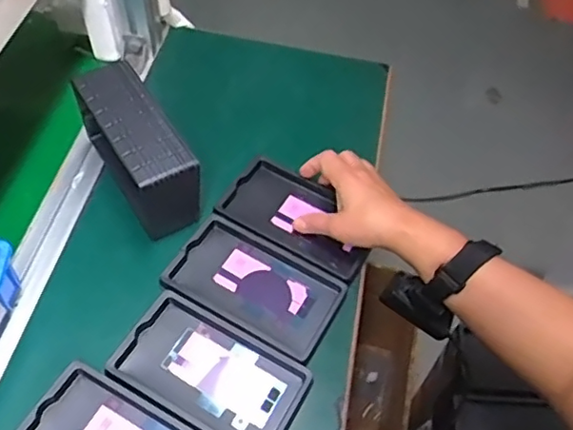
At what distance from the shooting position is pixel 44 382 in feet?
1.67

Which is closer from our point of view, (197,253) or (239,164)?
(197,253)

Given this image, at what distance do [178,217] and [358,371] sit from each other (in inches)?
31.77

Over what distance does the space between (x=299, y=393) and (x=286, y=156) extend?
325mm

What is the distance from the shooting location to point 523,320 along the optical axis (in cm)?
49.6

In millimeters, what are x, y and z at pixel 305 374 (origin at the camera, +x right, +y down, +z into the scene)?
(16, 140, 520)

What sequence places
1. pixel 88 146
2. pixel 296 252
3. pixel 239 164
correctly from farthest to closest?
1. pixel 239 164
2. pixel 88 146
3. pixel 296 252

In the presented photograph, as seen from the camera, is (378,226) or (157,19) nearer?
(378,226)

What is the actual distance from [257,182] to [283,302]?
0.15 meters

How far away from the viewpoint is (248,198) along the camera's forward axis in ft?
2.07

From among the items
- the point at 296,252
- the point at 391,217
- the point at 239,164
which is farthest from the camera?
the point at 239,164

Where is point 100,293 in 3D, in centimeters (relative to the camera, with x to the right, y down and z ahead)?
(-17.9, 7.6, 56.8)

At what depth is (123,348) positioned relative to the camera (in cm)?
51.3

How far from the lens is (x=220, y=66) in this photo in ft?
2.42

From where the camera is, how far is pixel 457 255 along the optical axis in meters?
0.53

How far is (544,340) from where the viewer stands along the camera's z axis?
488 mm

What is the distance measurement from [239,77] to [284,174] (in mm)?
161

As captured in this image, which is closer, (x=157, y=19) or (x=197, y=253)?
(x=197, y=253)

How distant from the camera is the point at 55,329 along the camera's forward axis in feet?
1.79

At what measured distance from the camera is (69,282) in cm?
57.5

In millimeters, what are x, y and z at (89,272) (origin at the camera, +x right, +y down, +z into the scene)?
(-193, 57, 580)

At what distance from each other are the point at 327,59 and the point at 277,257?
0.31 metres

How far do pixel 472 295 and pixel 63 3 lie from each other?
57.8 cm
